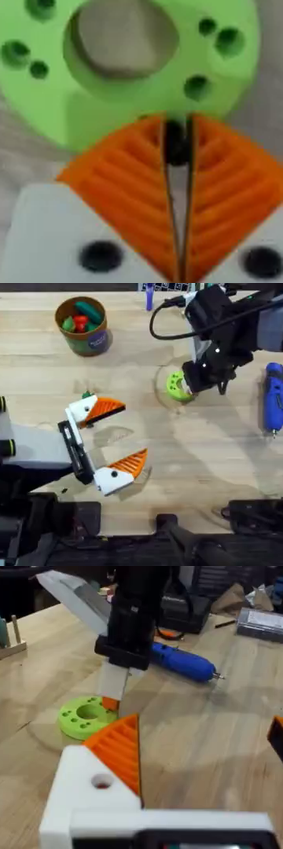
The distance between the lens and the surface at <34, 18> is 19.0 centimetres.
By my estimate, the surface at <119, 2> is 20.2 centimetres from the camera.
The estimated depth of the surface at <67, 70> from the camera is 20.0 centimetres.
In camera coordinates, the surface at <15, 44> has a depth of 20.2 centimetres.
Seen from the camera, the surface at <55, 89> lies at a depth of 20.3 centimetres.
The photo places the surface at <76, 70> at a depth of 20.8 centimetres.
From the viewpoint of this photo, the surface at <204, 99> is 20.3 centimetres away.
